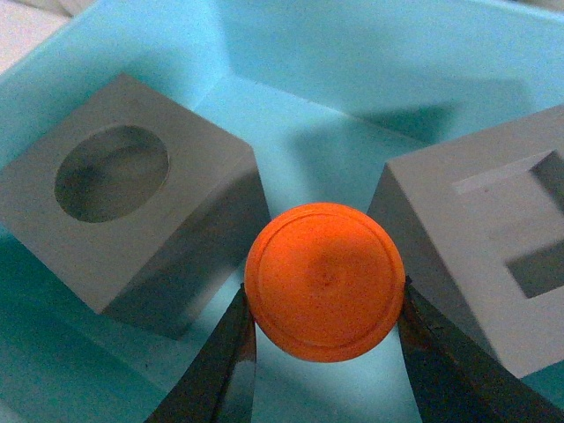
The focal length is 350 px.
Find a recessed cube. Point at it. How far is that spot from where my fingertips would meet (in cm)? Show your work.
Where the fingertips would meet: at (309, 294), depth ≈ 10.0 cm
Recessed cube: at (136, 200), depth ≈ 15.7 cm
Ahead = object depth - fingertip depth = 15.7 - 10.0 = 5.7 cm
Right of the fingertips ≈ -7.3 cm
Down from the fingertips ≈ -2.9 cm
Total distance = √(ahead² + right² + down²) = √(5.7² + (-7.3)² + (-2.9)²) = 9.7 cm
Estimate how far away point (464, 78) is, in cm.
19.4
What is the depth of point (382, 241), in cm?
9.8
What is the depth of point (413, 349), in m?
0.08
